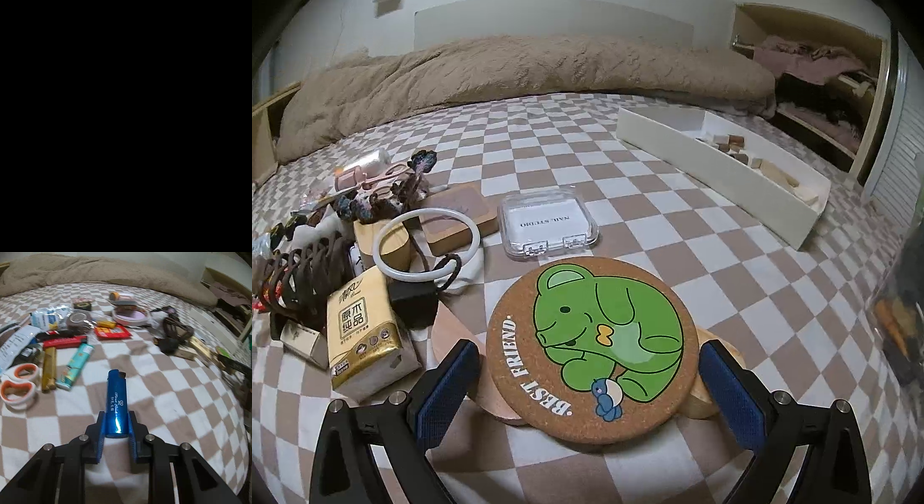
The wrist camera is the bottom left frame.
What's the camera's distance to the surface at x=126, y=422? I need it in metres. 0.110 metres
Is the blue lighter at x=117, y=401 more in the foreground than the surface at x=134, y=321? yes
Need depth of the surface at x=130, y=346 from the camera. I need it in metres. 0.197 metres
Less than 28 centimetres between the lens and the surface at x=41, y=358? yes
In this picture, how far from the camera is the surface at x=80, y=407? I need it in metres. 0.119 metres
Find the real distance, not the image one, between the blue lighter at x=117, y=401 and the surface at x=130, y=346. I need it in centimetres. 10.9 centimetres
